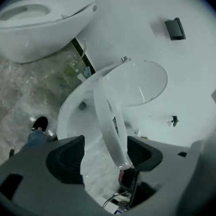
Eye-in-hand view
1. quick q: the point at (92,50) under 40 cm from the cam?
No
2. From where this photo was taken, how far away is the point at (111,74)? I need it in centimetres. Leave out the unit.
40.6
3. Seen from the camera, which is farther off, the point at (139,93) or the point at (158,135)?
point at (158,135)
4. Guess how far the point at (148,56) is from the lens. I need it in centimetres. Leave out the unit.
44.5
